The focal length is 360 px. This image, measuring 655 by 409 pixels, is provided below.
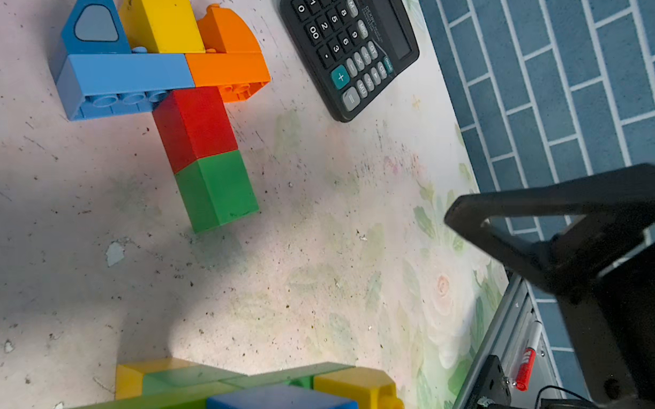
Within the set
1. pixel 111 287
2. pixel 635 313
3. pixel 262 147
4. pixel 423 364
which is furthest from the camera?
pixel 423 364

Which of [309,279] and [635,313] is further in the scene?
[309,279]

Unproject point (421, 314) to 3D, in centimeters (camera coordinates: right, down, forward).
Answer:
(9.9, 11.4, 40.4)

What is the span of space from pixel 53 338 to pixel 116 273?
1.55 inches

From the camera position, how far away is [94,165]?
18.4cm

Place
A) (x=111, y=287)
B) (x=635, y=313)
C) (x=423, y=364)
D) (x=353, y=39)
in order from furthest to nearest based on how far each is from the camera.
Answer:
(x=423, y=364) → (x=353, y=39) → (x=111, y=287) → (x=635, y=313)

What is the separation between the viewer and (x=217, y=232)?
234 mm

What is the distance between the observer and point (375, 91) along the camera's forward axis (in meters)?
0.38

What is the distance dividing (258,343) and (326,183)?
5.64 inches

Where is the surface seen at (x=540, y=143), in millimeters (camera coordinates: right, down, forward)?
(319, -85, 593)

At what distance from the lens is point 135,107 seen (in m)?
0.20

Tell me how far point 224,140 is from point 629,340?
211 mm

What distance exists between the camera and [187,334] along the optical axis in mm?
206

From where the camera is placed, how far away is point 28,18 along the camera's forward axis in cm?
17.4

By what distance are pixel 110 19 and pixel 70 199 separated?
0.09m

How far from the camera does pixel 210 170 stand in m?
0.20

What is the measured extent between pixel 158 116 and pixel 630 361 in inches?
10.01

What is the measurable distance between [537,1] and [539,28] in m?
0.03

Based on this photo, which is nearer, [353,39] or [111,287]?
[111,287]

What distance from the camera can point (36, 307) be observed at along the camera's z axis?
0.15m

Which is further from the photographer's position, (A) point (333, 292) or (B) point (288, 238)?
(A) point (333, 292)

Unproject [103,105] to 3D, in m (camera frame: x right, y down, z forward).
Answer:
(-0.122, -0.050, 0.183)

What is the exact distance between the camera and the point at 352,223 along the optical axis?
0.34 meters
